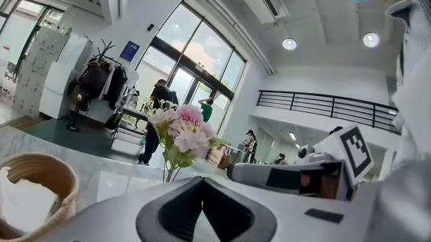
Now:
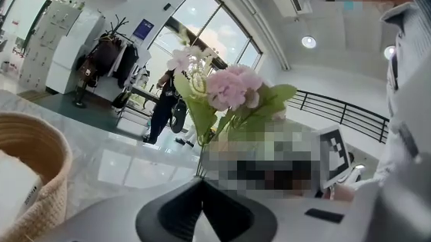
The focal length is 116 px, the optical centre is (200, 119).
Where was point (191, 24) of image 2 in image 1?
[176, 40]
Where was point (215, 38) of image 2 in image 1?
[201, 50]
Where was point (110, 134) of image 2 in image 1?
[106, 159]
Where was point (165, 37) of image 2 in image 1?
[152, 54]
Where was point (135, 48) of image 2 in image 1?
[123, 70]
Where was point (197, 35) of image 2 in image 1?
[182, 52]
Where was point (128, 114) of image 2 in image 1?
[122, 135]
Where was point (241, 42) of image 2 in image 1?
[225, 52]
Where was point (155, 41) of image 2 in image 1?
[143, 59]
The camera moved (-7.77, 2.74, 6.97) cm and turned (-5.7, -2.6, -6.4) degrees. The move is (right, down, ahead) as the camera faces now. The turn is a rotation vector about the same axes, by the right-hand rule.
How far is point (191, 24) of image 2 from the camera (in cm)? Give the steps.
Match in image 1: (176, 40)
Lens distortion: too large to triangulate
Estimated depth ≈ 283.4 cm
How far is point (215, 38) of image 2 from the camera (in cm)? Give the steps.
Match in image 1: (201, 50)
Lens distortion: too large to triangulate
Estimated depth ≈ 331.5 cm
